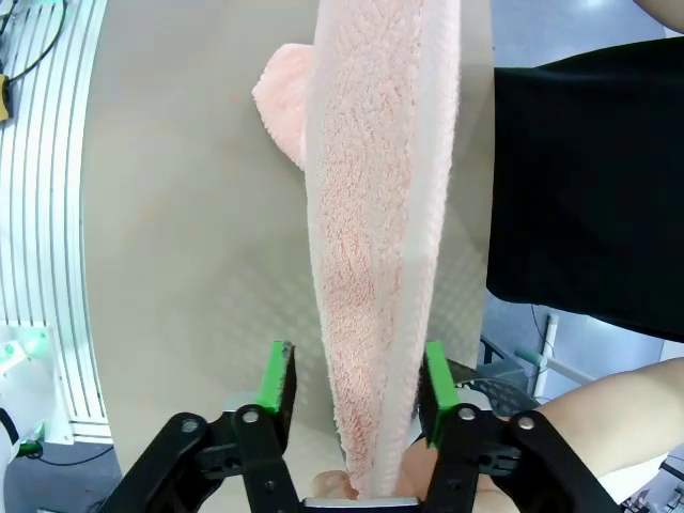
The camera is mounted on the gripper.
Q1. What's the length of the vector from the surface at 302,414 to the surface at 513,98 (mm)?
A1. 578 mm

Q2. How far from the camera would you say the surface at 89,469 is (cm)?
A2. 129.1 cm

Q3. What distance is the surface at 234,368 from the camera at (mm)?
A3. 506 mm

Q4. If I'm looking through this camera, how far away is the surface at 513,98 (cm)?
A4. 52.3 cm

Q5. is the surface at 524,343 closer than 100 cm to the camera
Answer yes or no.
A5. No

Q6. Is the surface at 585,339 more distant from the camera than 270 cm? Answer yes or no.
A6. No

